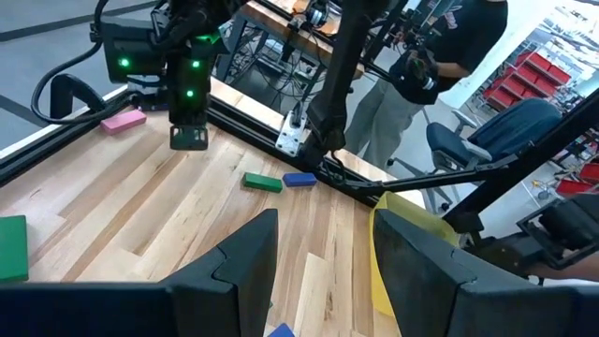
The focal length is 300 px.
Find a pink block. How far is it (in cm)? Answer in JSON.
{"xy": [124, 119], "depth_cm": 51.7}
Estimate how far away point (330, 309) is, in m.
0.462
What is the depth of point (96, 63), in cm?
197.7
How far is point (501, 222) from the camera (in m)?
3.064
